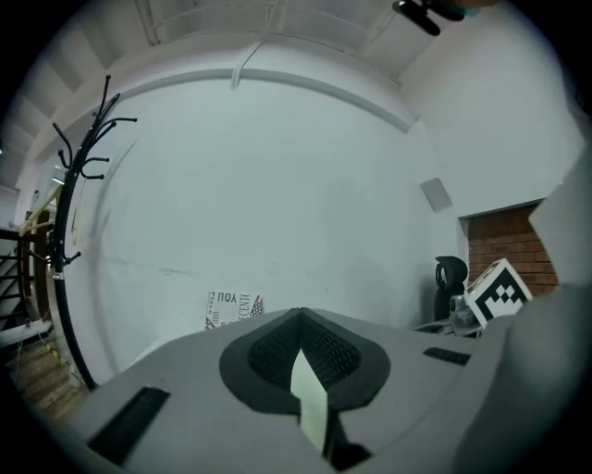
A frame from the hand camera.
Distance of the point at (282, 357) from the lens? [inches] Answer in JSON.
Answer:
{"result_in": 2.8}
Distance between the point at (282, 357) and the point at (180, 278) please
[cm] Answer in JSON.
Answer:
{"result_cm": 51.0}
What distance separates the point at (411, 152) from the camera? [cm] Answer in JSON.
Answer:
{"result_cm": 78.5}
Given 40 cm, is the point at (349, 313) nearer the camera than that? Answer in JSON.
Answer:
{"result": false}
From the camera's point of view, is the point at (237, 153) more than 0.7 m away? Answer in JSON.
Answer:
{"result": false}
